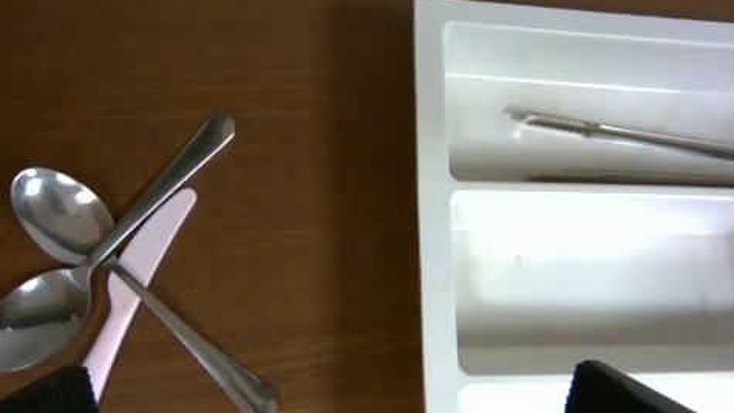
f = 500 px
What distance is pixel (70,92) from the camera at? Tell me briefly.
Roughly 0.301 metres.
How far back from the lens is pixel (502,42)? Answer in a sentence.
It's roughly 0.314 metres from the lens.
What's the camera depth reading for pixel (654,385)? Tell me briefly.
Maybe 0.285 metres.
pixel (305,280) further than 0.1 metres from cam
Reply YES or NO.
YES
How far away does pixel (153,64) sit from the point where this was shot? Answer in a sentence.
Its depth is about 0.314 metres.
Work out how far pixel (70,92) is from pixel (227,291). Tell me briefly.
Straight line: 0.160 metres.
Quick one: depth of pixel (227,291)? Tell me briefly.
Looks like 0.289 metres.
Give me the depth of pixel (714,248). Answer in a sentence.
I'd say 0.351 metres.
